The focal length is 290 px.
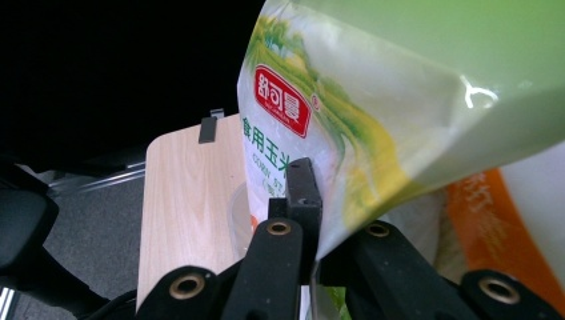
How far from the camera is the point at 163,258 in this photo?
0.300 meters

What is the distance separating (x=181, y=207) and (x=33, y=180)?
122.1 cm

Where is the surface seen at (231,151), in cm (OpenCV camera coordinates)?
(-6.4, -1.2, 37.0)

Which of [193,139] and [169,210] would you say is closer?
[169,210]

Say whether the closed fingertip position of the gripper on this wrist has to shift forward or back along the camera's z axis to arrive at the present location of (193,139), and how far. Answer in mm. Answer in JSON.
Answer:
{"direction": "forward", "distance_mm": 280}

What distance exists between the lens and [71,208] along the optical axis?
1163mm

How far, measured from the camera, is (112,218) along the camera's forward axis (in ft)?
3.649

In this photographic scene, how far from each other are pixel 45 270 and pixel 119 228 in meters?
0.767

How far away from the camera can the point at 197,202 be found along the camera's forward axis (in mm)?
333

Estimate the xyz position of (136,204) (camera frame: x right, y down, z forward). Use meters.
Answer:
(-0.570, 0.171, 1.133)

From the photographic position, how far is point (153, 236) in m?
0.316

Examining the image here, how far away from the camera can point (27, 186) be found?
1131 millimetres

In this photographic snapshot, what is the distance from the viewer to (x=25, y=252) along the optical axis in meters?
0.278

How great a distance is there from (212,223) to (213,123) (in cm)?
15.1

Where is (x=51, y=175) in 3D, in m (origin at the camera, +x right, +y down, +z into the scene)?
(-1.025, 0.064, 1.277)

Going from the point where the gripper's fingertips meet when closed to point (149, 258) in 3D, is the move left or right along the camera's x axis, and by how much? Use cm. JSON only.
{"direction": "left", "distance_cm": 14.7}

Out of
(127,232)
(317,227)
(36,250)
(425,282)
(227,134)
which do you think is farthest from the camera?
(127,232)

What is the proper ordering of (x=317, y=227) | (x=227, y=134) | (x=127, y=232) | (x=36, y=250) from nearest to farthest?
(x=317, y=227), (x=36, y=250), (x=227, y=134), (x=127, y=232)

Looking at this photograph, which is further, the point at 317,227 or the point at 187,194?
the point at 187,194

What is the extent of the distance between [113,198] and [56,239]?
24.3cm

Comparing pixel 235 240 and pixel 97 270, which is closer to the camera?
pixel 235 240

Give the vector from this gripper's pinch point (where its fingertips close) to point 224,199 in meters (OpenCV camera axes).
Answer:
(-0.074, 0.035, 0.218)

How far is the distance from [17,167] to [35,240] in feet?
3.603

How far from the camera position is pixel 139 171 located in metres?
1.222

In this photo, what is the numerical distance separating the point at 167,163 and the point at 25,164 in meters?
1.015

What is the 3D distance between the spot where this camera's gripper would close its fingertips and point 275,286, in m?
0.061

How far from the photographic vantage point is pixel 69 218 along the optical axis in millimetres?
1138
